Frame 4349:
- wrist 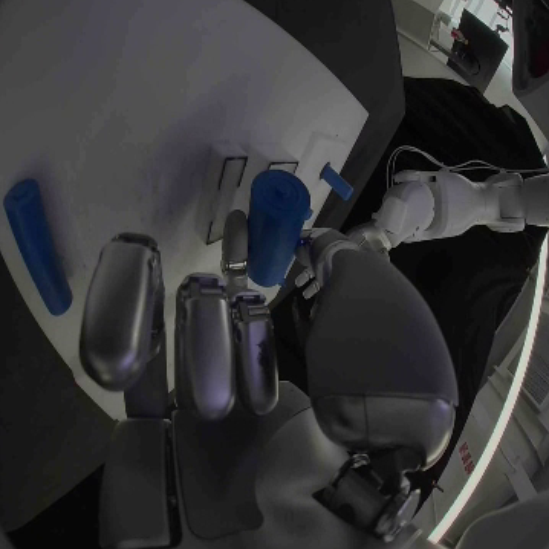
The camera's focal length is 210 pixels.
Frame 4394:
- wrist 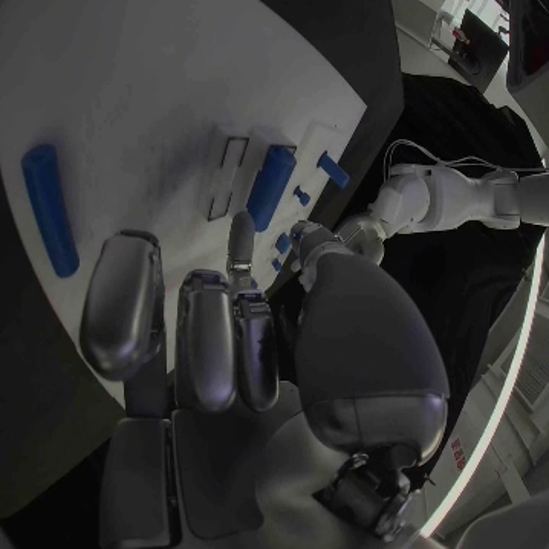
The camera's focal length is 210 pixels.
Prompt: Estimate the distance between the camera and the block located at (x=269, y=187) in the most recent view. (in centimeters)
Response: Maybe 15 cm.

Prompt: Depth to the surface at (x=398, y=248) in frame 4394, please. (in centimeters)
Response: The camera is 91 cm from the surface at (x=398, y=248) in frame 4394.

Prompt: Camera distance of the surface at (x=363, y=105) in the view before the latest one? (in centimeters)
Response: Its depth is about 23 cm.

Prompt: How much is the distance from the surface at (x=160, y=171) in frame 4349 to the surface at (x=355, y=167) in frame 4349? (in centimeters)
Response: They're about 41 cm apart.

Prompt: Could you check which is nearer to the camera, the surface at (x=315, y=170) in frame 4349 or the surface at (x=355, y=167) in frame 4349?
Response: The surface at (x=315, y=170) in frame 4349 sits closer.

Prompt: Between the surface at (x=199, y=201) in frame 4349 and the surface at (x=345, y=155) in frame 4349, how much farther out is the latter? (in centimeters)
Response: Something like 17 cm.

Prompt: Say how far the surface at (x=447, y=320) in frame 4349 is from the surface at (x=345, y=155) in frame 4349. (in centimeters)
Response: The distance is about 102 cm.

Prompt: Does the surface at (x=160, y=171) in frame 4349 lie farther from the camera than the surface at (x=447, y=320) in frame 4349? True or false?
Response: false

